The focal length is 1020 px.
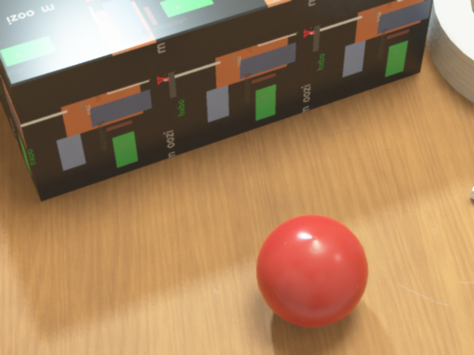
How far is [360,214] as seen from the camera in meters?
0.434

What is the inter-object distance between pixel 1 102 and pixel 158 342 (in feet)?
0.473

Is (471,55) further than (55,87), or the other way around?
(471,55)

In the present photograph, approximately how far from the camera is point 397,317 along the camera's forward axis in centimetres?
40.2

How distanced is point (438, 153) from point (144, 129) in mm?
131

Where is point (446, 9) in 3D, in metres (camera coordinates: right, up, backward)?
(0.098, 0.079, -0.478)

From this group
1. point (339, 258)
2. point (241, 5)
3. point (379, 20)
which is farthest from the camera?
point (379, 20)

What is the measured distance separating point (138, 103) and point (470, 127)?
15.3cm

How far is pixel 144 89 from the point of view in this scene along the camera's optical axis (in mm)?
415

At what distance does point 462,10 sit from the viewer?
0.477 meters

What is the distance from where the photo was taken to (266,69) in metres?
0.437

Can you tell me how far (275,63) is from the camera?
437 millimetres

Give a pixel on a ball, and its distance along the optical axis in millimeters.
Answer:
(312,271), 369 millimeters

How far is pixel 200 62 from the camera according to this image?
0.417 meters

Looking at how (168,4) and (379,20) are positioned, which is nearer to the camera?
(168,4)

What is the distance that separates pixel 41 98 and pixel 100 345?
0.322 ft

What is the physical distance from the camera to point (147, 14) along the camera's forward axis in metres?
0.407

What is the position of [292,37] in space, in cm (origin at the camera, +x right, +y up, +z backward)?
(2.3, 5.9, -42.9)
